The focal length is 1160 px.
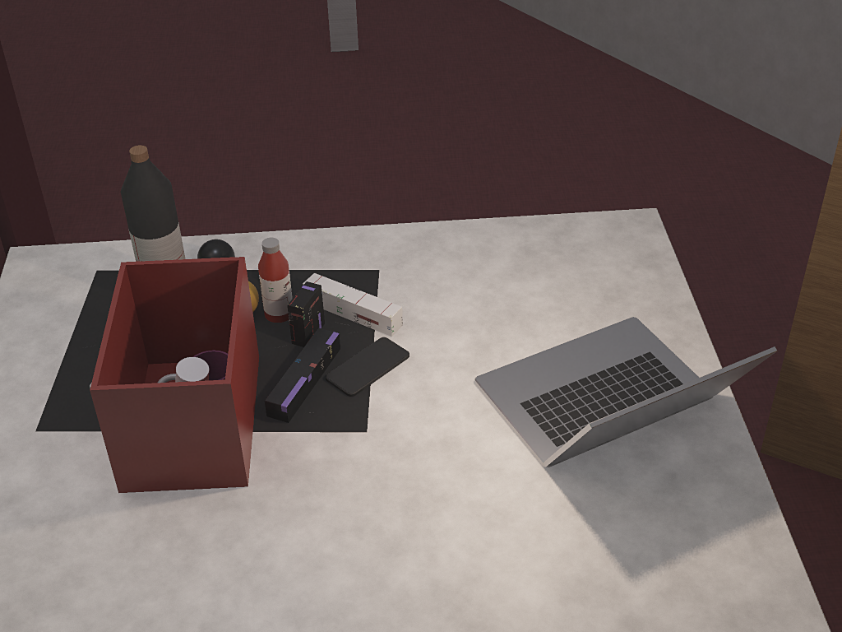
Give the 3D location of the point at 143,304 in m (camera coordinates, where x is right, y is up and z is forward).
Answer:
(-0.462, 0.018, 1.922)

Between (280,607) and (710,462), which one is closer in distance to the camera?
(280,607)

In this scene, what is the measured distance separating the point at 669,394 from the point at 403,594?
1.563 feet

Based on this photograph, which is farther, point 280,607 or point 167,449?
point 167,449

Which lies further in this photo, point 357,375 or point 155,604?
point 357,375

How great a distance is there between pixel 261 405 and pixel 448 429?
1.038 feet

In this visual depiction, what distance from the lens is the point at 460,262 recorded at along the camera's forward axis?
221.9cm

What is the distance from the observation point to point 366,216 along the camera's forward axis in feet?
11.87

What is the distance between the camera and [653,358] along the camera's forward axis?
1.98 m

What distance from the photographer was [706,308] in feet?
10.66

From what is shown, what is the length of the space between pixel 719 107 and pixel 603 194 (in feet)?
2.31

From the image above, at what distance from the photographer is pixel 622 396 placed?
1914 millimetres

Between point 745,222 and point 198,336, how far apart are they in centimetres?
212.7

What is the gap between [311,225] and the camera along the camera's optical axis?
3.59 metres

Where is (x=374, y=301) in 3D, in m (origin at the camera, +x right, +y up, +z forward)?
(-0.083, 0.026, 2.062)

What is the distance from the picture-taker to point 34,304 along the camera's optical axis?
2.15 metres

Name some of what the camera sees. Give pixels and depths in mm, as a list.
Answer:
- box (359,306): 2056 mm

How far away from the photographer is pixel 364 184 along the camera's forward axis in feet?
12.32
